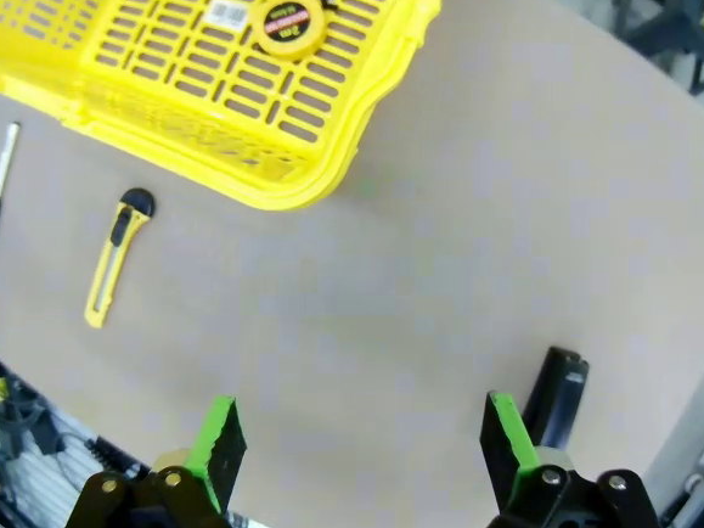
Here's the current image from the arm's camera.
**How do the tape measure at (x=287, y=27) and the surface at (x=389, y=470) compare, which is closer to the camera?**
the tape measure at (x=287, y=27)

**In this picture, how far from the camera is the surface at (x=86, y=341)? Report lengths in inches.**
approx. 16 in

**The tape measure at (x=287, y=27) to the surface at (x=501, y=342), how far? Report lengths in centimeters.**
approx. 32 cm

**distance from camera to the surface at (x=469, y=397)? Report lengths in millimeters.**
approx. 377 mm

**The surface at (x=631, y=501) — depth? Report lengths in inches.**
approx. 3 in

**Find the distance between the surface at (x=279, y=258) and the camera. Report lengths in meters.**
approx. 0.37 m

